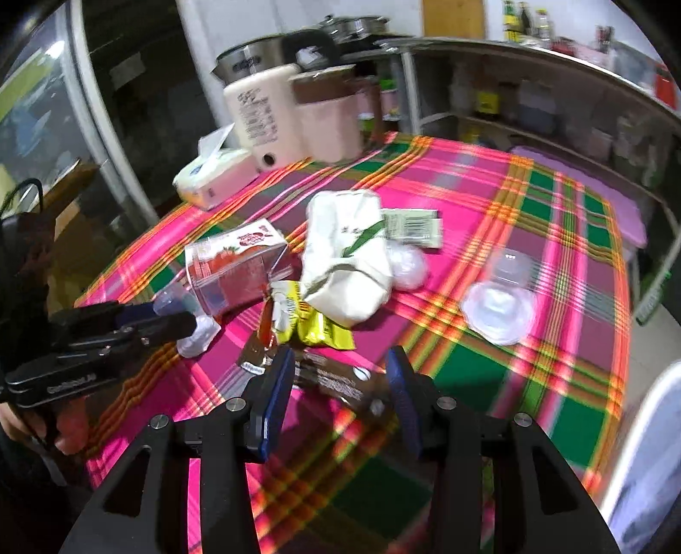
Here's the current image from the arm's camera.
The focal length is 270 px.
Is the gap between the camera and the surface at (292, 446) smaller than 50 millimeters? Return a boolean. False
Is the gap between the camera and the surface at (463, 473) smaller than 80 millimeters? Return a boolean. True
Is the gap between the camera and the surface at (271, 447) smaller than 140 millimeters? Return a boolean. True
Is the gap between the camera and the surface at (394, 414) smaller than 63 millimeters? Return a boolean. False
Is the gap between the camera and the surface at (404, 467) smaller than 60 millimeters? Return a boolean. False
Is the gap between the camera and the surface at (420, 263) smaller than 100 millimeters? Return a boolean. False
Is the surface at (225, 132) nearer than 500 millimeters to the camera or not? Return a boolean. True
